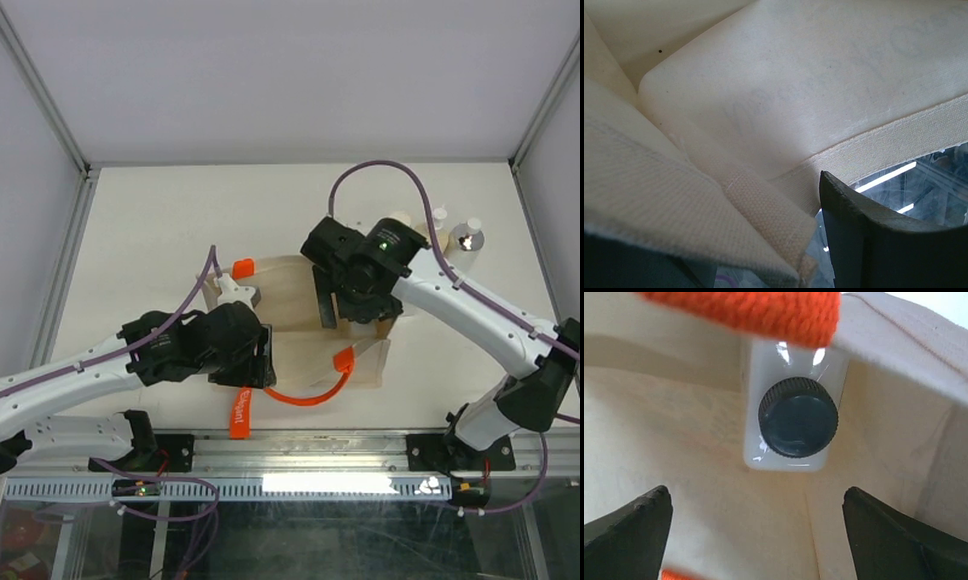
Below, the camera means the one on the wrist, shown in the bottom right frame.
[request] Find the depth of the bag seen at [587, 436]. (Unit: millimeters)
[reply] 224
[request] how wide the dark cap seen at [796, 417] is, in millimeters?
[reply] 35
